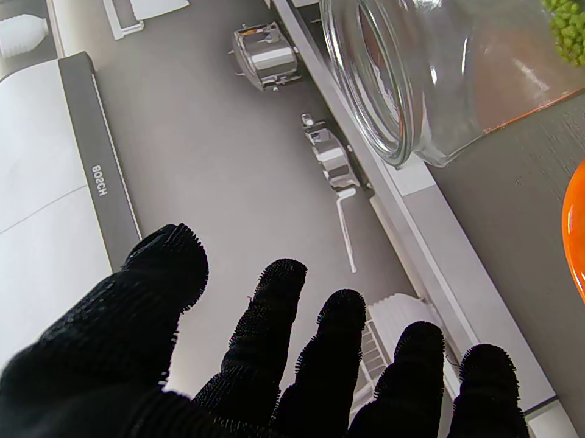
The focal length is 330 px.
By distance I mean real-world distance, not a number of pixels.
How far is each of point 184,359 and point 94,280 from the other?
0.169 metres

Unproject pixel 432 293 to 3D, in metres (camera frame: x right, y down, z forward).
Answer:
(0.193, 0.103, 0.452)

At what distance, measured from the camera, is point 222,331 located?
43.5cm

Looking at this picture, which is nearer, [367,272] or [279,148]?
[367,272]

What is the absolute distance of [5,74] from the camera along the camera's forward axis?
567 millimetres

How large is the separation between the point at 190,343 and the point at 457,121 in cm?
40.9

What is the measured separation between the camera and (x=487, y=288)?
1.500 feet

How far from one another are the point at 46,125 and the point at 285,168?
385 mm

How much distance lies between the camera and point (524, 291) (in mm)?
387

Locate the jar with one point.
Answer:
(421, 78)

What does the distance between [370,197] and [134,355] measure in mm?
467

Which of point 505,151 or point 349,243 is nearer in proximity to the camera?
point 505,151

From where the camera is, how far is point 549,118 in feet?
0.815

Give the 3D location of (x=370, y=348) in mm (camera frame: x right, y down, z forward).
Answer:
(101, 169, 426)

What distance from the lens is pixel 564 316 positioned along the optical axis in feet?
1.073

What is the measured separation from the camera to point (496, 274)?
1.443 feet

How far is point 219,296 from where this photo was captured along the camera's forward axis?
45.1cm

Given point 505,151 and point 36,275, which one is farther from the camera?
point 36,275
